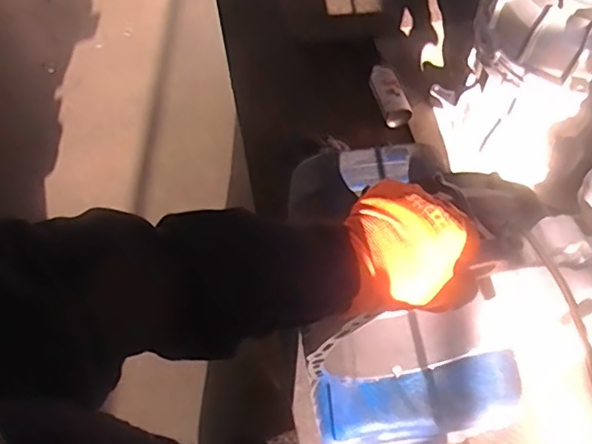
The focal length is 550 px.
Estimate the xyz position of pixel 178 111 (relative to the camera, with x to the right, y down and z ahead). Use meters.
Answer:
(-0.400, -0.377, 1.895)

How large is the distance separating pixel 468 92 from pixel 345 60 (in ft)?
1.180

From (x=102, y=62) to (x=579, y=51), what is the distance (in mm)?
1591

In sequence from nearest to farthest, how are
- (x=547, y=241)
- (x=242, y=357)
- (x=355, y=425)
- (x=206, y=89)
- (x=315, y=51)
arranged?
1. (x=547, y=241)
2. (x=355, y=425)
3. (x=242, y=357)
4. (x=315, y=51)
5. (x=206, y=89)

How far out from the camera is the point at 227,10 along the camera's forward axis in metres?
1.546

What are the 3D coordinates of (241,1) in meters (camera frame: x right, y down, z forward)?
(-0.150, -0.607, 1.522)

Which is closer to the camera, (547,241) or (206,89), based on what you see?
(547,241)

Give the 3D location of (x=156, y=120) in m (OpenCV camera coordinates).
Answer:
(-0.477, -0.349, 1.895)

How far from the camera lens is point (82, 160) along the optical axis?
181.6 cm

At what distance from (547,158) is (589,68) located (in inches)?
9.19

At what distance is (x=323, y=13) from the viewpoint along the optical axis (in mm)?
1404

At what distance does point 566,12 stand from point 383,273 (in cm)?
68.9

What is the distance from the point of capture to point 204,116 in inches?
74.92

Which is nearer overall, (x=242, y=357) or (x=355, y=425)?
(x=355, y=425)

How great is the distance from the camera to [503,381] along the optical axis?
2.490 ft

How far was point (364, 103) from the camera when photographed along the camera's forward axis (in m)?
1.405

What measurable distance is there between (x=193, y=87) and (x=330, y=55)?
2.152 ft

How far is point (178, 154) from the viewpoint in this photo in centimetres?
191.4

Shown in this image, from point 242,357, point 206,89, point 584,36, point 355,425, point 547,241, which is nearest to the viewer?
point 547,241

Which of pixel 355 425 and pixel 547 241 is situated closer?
pixel 547 241

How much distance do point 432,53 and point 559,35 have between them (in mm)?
465

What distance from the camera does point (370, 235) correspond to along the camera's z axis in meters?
0.415

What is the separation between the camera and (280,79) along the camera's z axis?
1.464 meters
